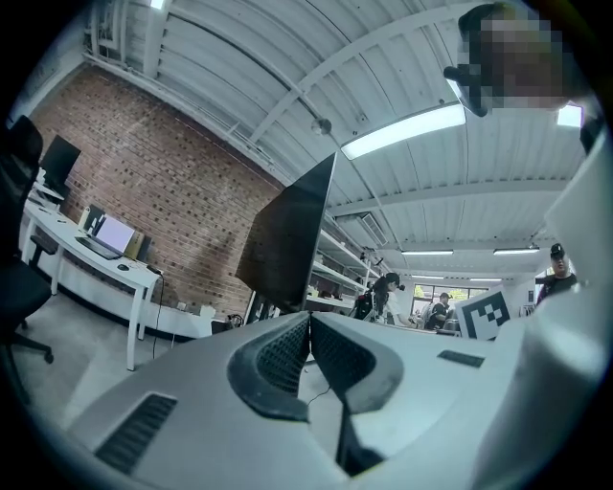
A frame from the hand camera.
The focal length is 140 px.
**How far away does the spot at (441, 256) sit from the point where this was shot?**
3.36 metres.

**How far away does the spot at (337, 228) sit from the point where this was shot?**
3.06 metres.

**How far away does the spot at (264, 125) sit from the point where this was shot?**
1.52 metres.

**How far away does the spot at (386, 256) sit from the point where this was shot?**
4.42 metres.

**How far away does the spot at (435, 286) sit from the point where this was shot?**
4.65 metres.

**How far away does the spot at (332, 303) sit from the point where this was shot?**
2.01 metres.

**Estimate the distance from the camera to the spot at (248, 209).**
1.85 metres.

